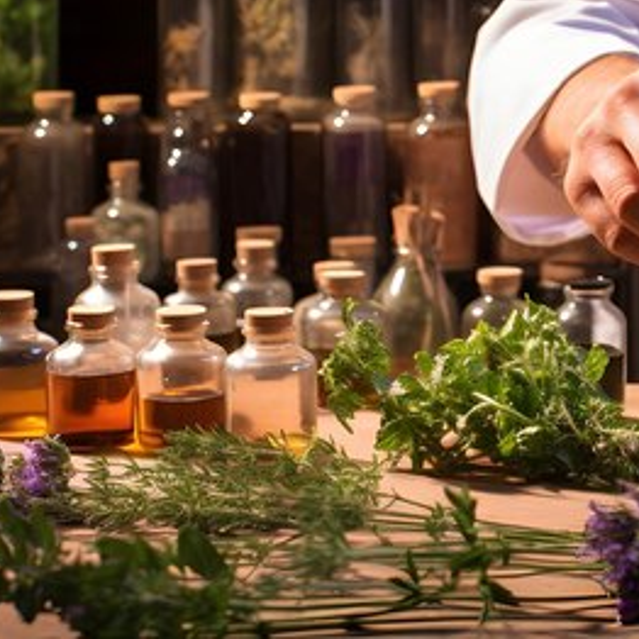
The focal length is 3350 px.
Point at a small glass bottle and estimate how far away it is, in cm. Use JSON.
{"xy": [20, 15], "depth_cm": 268.7}
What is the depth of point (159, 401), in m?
1.70
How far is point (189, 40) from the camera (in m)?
2.66
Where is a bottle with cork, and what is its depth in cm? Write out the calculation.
Position in the image: (445, 169)
Edges: (430, 84), (459, 267)
Span in the image = √((459 − 430)² + (267 − 84)²) = 185 px
Physical span ≈ 14.6 cm
Distance from the camera = focal length × physical span / span in the image = 3350 × 14.6 / 185 = 264.4 cm
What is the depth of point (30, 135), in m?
2.65
